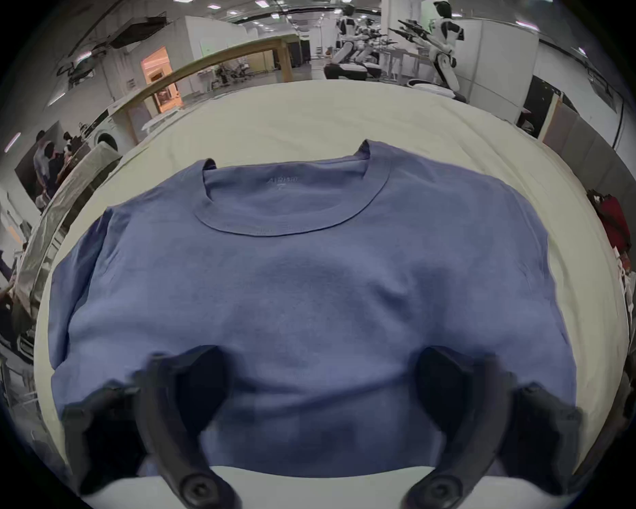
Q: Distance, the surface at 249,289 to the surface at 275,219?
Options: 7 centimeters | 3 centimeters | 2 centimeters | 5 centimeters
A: 7 centimeters
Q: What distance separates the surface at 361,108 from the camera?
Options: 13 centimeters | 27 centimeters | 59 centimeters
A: 27 centimeters
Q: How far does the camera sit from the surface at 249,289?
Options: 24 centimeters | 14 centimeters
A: 14 centimeters
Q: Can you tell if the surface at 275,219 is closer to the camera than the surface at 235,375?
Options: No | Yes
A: No
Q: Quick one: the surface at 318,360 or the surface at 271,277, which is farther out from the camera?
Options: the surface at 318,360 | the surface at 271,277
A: the surface at 271,277
